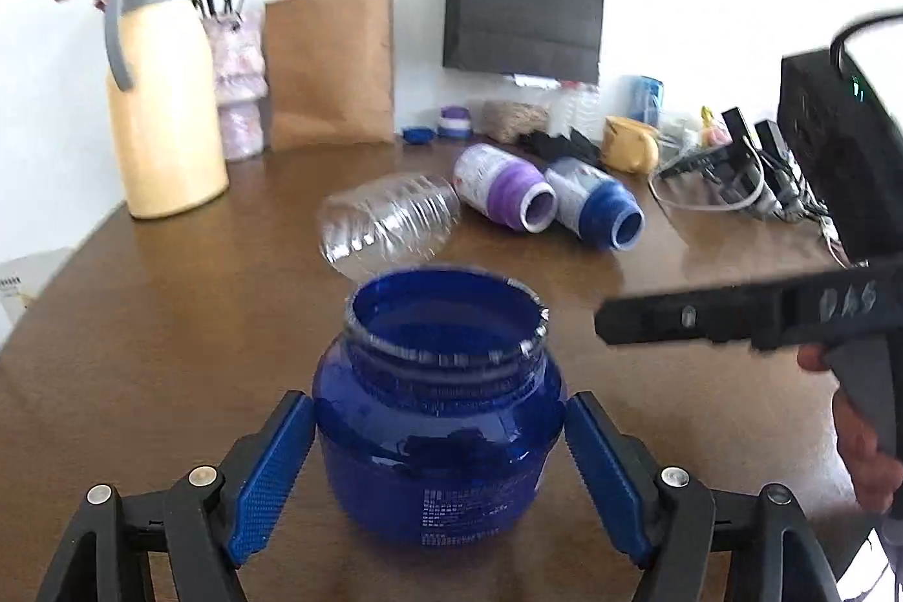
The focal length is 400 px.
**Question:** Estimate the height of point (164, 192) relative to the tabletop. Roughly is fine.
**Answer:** 3 centimeters

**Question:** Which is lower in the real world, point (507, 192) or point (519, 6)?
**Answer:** point (507, 192)

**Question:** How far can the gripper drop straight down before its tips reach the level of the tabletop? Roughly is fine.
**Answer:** 5 centimeters

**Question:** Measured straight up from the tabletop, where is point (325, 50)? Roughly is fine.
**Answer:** 16 centimeters

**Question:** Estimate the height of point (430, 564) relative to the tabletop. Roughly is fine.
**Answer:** 0 centimeters

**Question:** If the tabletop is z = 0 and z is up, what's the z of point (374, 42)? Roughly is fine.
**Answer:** 17 centimeters

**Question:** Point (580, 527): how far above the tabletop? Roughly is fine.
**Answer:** 0 centimeters

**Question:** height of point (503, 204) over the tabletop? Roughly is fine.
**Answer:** 3 centimeters

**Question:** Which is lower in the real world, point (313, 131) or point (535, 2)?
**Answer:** point (313, 131)

